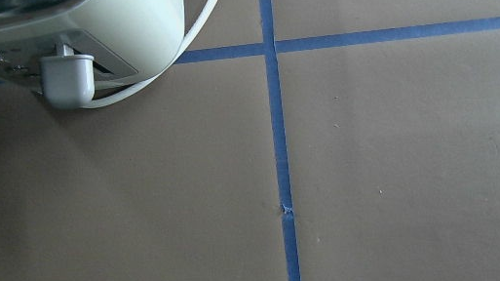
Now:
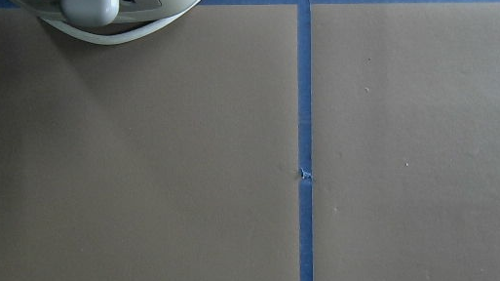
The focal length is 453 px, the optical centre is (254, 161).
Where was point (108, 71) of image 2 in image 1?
[98, 131]
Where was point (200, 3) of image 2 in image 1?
[175, 62]
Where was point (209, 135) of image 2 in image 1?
[194, 181]
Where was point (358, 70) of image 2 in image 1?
[326, 109]
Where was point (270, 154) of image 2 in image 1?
[252, 194]
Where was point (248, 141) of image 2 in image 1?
[230, 184]
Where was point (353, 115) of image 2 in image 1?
[326, 151]
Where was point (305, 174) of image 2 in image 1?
[286, 209]
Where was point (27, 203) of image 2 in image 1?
[33, 259]
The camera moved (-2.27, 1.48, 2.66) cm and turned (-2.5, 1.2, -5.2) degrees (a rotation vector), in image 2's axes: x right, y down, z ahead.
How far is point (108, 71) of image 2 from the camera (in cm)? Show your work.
Same point in image 1: (98, 131)
Lens distortion: small
With the camera's turn undone = (98, 131) rotated by (2.5, -1.2, 5.2) degrees = (91, 96)
Parallax in y = 96 − 71 = 25 px
Pixels from centre = 96 − 161 = -65 px
Depth = (focal length × move down − pixels from centre × move ahead) / parallax = (453 × 1.48 − (-65) × 2.66) / 25 = (670.44 − (-172.9)) / 25 = 843.34 / 25 = 33.7 cm
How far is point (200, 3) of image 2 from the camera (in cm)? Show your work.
Same point in image 1: (175, 62)
Lens distortion: small
With the camera's turn undone = (175, 62) rotated by (2.5, -1.2, 5.2) degrees = (175, 33)
Parallax in y = 33 − 3 = 30 px
Pixels from centre = 33 − 161 = -128 px
Depth = (focal length × move down − pixels from centre × move ahead) / parallax = (453 × 1.48 − (-128) × 2.66) / 30 = (670.44 − (-340.48)) / 30 = 1010.92 / 30 = 33.7 cm
